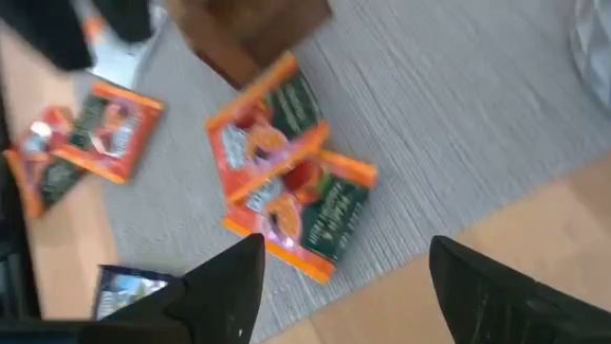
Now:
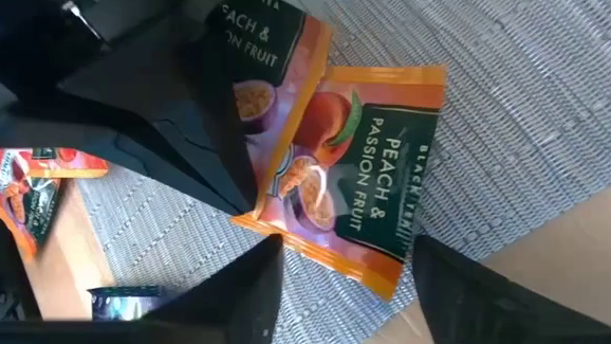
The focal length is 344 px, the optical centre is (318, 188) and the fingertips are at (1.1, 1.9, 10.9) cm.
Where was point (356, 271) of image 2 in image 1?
[311, 269]
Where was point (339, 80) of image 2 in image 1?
[321, 158]
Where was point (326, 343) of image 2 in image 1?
[287, 313]
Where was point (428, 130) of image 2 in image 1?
[363, 197]
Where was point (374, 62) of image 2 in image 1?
[343, 154]
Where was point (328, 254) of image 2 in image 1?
[291, 255]
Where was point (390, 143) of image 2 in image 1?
[341, 198]
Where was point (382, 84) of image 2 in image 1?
[343, 166]
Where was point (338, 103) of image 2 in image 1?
[317, 167]
